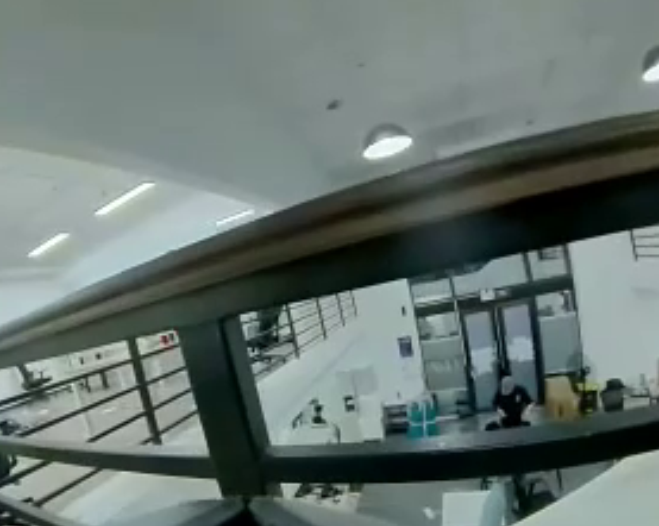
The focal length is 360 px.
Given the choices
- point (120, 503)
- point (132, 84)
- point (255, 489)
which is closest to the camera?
point (255, 489)

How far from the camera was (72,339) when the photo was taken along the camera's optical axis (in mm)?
376

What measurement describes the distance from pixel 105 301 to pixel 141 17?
9.515 ft

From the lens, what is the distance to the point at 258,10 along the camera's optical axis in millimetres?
2717

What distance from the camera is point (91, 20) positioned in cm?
186.3

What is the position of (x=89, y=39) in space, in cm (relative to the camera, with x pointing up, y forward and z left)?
(154.4, 187.3, 145.5)

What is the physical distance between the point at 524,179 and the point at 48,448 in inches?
27.89

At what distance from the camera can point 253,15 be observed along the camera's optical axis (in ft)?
9.010

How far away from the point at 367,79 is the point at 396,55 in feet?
1.324

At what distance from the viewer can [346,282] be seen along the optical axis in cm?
28.6

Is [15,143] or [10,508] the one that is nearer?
[10,508]

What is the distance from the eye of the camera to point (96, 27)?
1907mm

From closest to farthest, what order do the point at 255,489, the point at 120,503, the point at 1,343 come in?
1. the point at 255,489
2. the point at 1,343
3. the point at 120,503

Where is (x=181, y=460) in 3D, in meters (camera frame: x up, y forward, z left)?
(-0.226, 0.345, 0.163)

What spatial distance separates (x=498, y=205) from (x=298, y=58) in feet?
12.107

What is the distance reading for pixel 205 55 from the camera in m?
2.936

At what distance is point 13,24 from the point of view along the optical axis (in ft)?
4.523

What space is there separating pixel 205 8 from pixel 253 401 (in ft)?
10.361

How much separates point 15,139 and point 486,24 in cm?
403.1

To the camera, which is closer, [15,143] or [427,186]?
[427,186]

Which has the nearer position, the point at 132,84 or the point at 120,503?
the point at 120,503

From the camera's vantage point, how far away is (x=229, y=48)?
2.948 metres

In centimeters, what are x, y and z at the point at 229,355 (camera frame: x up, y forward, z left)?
(-9.0, 33.0, 9.6)
